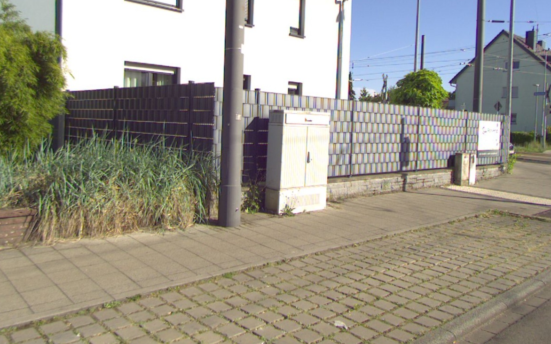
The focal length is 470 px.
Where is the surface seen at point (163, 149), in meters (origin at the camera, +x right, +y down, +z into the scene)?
(-1.54, -0.30, 6.35)

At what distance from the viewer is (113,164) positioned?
5619mm

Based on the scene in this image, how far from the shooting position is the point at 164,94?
7.68 metres

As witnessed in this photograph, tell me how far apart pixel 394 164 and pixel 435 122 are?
2.01m

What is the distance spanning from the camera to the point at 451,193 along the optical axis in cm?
1026

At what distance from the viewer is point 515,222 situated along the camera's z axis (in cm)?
796

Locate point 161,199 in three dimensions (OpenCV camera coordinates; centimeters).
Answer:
(-144, 33, 585)

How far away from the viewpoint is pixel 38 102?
8.34 m

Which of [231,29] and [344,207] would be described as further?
[344,207]

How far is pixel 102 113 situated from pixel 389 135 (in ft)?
19.7

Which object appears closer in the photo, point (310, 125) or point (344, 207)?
point (310, 125)

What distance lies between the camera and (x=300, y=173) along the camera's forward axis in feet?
24.4

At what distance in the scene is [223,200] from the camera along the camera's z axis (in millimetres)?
6305

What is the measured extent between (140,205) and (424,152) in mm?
7514

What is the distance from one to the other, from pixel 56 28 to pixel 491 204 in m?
10.1

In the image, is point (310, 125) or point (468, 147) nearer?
point (310, 125)

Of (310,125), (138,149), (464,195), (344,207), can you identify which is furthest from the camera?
(464,195)

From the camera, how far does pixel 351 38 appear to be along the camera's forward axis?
18002 millimetres

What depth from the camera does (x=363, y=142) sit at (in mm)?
9366

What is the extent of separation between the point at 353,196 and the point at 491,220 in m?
2.32

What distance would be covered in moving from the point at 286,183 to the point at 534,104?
51000mm

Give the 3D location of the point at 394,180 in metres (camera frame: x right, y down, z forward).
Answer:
(2.52, 0.16, 10.18)

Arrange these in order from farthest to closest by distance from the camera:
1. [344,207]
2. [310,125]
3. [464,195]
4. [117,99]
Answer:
[464,195] > [117,99] > [344,207] > [310,125]
